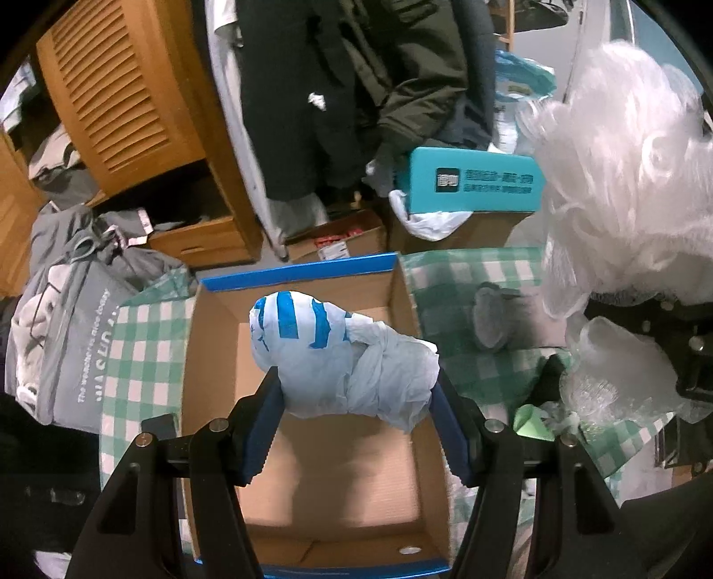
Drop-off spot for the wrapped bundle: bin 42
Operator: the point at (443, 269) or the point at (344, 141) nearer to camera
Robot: The point at (443, 269).
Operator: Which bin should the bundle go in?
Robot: The bundle should go in bin 42.
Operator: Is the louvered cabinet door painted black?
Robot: No, the louvered door is a brown wood colour.
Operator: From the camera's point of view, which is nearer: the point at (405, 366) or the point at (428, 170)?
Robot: The point at (405, 366).
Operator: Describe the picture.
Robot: Two dark robotic grippers hold a white bundle with blue stripes over an open cardboard box on a checked cloth, with clothes, a wooden cabinet and a teal box around it.
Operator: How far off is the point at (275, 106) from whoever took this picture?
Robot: 37.7 cm.
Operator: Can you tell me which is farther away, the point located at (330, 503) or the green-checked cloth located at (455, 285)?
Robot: The green-checked cloth.
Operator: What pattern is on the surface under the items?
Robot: Green and white checks.
